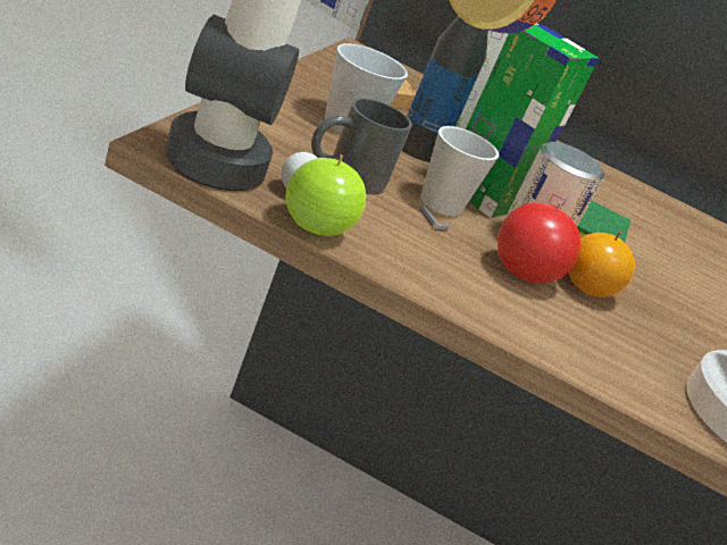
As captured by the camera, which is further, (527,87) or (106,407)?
(106,407)

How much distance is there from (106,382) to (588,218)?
3.723 feet

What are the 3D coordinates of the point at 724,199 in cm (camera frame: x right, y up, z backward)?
(56.7, 11.5, -135.3)

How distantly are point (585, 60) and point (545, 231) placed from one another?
206mm

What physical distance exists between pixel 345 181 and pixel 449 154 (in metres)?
0.171

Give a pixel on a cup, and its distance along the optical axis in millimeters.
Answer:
[360,80], 991 millimeters

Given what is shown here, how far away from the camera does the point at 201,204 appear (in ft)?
2.706

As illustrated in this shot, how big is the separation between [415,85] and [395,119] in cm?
35.8

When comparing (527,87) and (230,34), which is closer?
(230,34)

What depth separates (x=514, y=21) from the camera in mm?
611

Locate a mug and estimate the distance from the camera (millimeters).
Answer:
(367, 141), 894 millimeters

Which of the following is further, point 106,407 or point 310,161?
point 106,407

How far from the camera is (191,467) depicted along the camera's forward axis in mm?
1680

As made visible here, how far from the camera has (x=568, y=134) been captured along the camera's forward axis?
1399 millimetres

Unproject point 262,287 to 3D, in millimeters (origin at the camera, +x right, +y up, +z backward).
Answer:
(-257, -39, -2253)

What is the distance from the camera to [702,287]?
1.040 meters

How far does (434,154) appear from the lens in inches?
36.79

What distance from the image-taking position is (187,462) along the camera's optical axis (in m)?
1.687

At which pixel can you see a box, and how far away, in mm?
(525, 108), 932 mm

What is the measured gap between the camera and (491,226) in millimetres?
971
